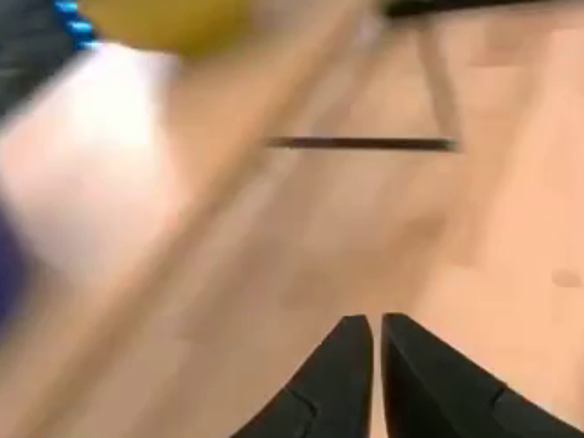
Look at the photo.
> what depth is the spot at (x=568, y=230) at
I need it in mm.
The camera is 342 mm from the spot at (x=568, y=230).
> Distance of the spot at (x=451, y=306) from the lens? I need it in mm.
It's 335 mm away.
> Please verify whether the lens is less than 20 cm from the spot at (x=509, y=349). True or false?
false
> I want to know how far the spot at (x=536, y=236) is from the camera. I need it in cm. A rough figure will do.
35 cm from the camera.
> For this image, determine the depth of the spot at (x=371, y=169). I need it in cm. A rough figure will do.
About 46 cm.
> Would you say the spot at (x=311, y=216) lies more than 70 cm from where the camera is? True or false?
false
